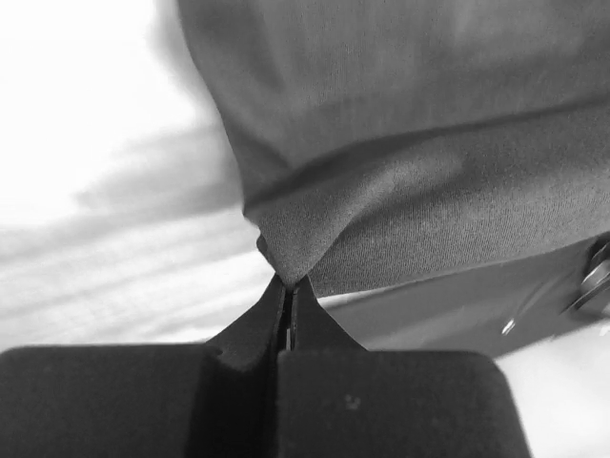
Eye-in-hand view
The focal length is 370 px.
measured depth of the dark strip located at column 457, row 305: 308 millimeters
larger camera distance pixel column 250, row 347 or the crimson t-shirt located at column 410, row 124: the crimson t-shirt located at column 410, row 124
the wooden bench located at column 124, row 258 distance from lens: 197 millimeters
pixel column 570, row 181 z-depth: 184 millimeters
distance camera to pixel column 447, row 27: 168 millimeters
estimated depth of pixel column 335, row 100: 175 millimeters
